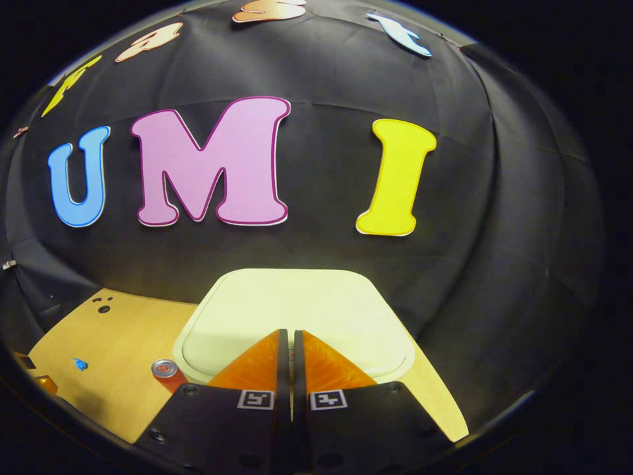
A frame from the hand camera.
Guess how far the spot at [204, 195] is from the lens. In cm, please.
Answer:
41.5 cm
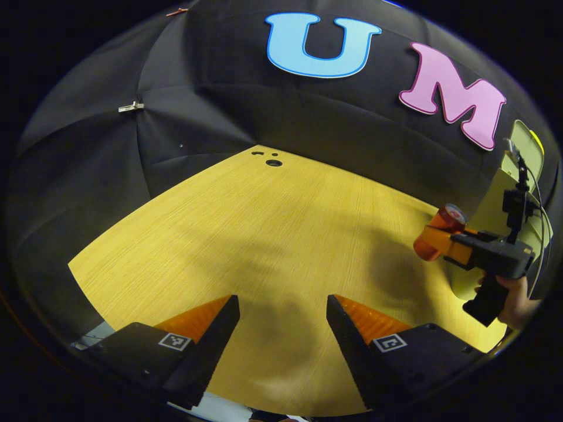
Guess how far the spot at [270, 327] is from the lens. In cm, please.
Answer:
19.7 cm
